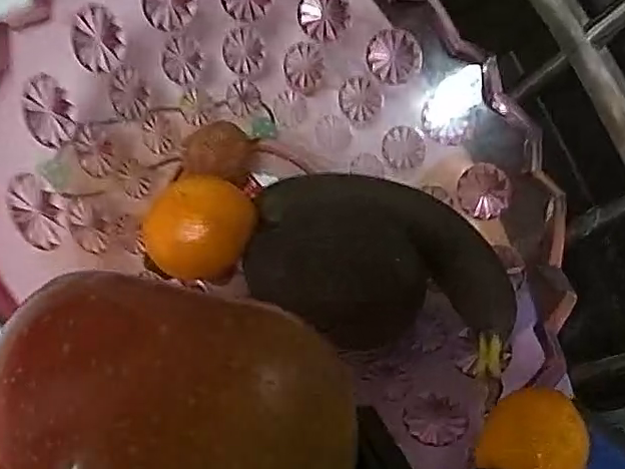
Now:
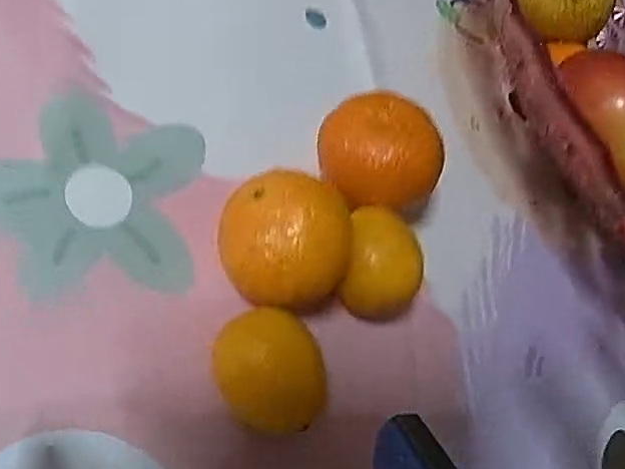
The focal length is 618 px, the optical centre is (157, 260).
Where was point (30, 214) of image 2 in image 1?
out of view
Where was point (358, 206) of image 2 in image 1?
out of view
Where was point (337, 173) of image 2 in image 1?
out of view
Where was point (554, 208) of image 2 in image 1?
hidden
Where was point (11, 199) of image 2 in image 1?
out of view
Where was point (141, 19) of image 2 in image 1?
out of view
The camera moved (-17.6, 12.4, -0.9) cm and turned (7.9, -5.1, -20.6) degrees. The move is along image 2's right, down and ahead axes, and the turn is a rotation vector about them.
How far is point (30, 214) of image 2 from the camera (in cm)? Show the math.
Same point in image 1: out of view, so can't triangulate
Depth ≈ 18.5 cm
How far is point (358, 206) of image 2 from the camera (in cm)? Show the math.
Same point in image 1: out of view, so can't triangulate
Depth ≈ 20.2 cm
